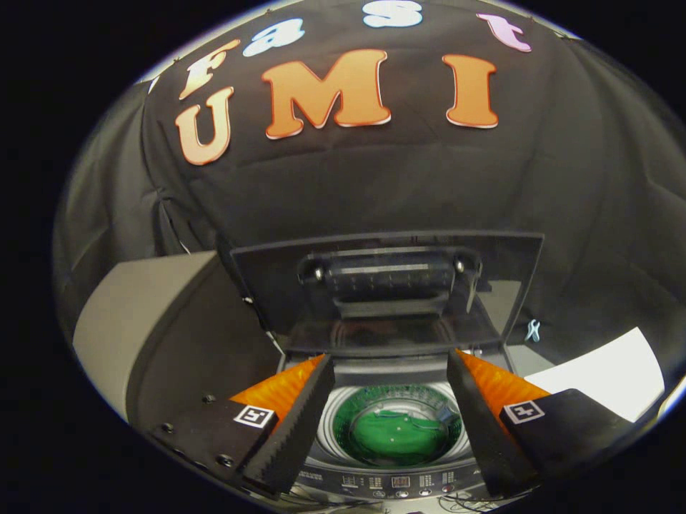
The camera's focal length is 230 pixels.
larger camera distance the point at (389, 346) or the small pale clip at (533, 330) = small pale clip at (533, 330)
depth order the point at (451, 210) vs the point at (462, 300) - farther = point at (451, 210)
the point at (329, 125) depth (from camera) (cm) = 60.3
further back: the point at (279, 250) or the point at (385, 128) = point at (385, 128)
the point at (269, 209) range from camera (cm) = 82.2
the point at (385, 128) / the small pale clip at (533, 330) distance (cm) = 128.7
